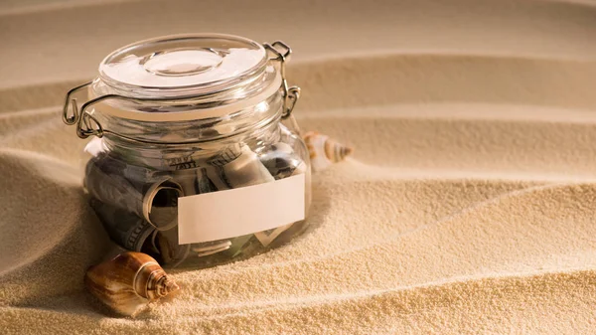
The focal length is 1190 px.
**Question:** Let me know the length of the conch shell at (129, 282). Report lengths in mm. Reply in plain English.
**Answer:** A ruler laid along the conch shell at (129, 282) would read about 44 millimeters.

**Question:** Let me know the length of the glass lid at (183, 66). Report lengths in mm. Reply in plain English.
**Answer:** A ruler laid along the glass lid at (183, 66) would read about 89 millimeters.

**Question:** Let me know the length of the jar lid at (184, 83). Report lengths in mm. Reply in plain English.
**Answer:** A ruler laid along the jar lid at (184, 83) would read about 115 millimeters.

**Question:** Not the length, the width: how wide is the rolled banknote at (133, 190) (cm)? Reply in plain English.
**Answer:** Measured across, the rolled banknote at (133, 190) comes to 2.3 centimeters.

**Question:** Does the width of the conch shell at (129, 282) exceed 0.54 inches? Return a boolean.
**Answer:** true

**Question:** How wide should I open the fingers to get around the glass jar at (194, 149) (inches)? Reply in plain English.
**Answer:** The width across the glass jar at (194, 149) works out to 5.2 inches.

